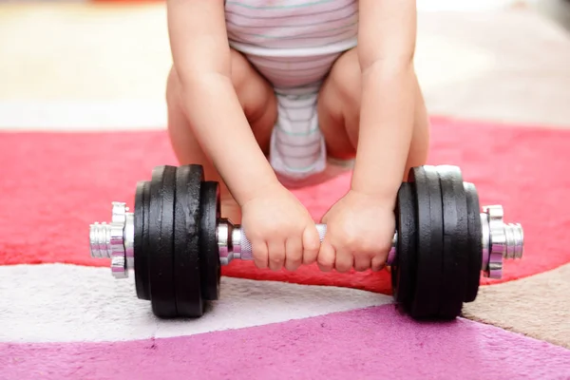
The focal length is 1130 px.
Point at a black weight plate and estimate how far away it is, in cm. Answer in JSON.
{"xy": [454, 241], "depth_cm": 99.3}
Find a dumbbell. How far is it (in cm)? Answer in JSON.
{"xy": [211, 240], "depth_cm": 101.7}
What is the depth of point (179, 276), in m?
1.010
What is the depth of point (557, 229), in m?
1.258
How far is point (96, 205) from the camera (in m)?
1.348
